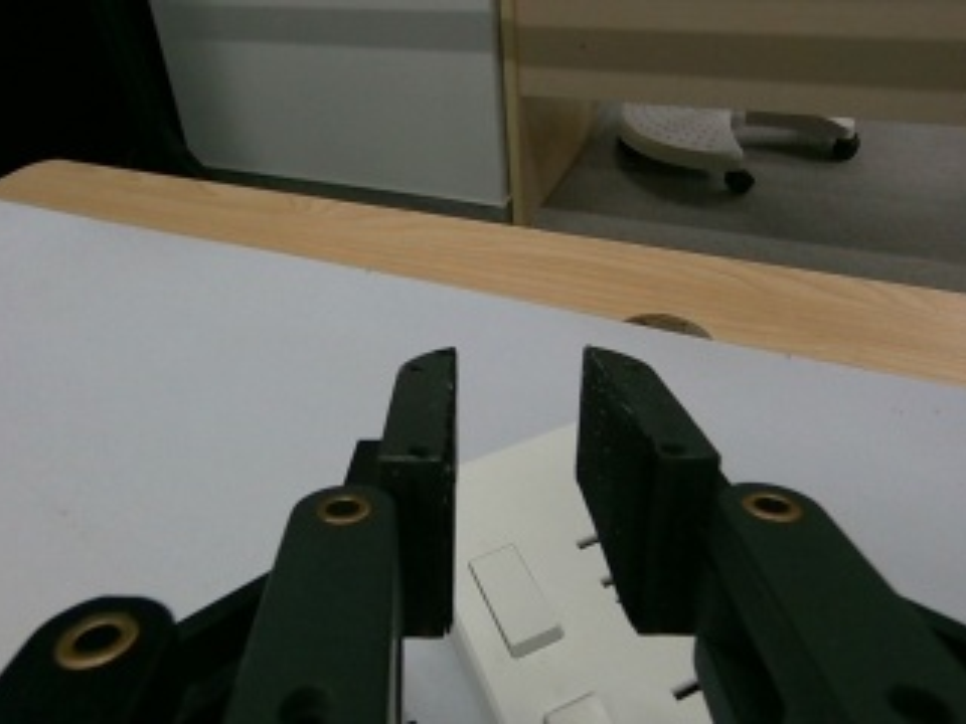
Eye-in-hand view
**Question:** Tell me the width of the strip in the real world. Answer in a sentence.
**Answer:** Width-wise, the strip comes in at 1.4 cm.

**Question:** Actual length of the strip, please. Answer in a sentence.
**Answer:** Judging from the image, the strip is about 2.9 cm long.

